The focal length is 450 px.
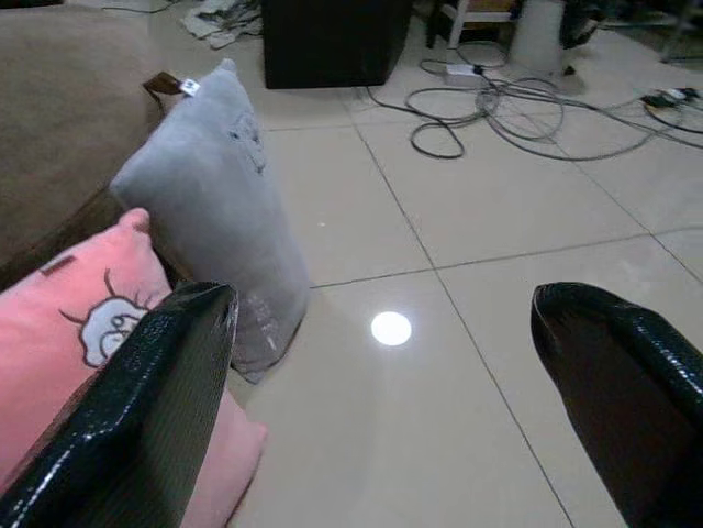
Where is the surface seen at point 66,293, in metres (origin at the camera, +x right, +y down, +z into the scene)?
(-0.226, 0.025, 0.362)

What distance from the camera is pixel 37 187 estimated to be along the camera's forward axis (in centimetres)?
40.7

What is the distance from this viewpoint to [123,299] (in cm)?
38.8

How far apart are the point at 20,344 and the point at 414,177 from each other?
2.936ft

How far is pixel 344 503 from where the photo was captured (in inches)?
22.84

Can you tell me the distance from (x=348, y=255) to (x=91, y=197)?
0.517 m

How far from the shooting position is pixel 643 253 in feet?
3.182

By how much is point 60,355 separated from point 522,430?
610mm

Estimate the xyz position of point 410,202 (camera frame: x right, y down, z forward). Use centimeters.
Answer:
(14.0, -13.2, 101.8)

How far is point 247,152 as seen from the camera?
22.08 inches

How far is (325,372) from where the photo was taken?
710 millimetres

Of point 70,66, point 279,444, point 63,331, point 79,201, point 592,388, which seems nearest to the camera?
point 592,388

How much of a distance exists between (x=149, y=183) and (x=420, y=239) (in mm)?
607

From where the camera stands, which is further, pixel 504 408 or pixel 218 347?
pixel 504 408

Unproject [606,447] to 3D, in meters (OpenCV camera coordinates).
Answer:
(0.046, 0.033, 0.081)

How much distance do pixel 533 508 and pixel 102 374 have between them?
2.232 feet

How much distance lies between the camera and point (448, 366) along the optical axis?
0.741 m

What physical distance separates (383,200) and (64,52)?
0.647 metres

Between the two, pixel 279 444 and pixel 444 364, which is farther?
pixel 444 364

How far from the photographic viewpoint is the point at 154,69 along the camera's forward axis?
60.2 centimetres

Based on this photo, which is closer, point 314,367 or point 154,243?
point 154,243

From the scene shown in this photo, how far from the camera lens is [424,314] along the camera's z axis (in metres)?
0.811

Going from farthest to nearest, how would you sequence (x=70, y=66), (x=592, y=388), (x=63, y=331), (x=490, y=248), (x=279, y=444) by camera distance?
(x=490, y=248), (x=279, y=444), (x=70, y=66), (x=63, y=331), (x=592, y=388)
